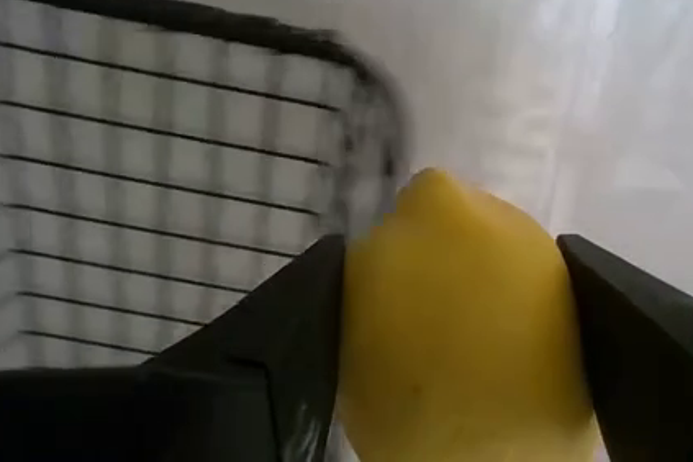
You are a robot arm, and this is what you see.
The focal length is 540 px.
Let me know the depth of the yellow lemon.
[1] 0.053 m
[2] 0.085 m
[2]
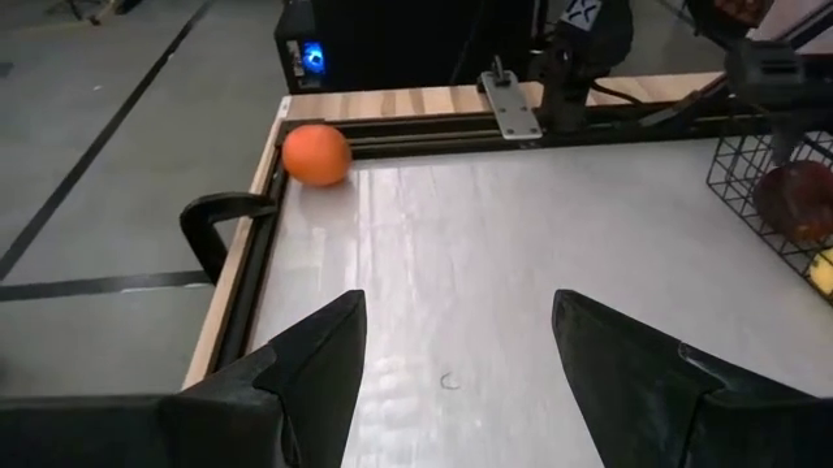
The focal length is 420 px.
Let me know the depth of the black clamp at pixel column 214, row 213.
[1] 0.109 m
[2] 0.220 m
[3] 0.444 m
[3]
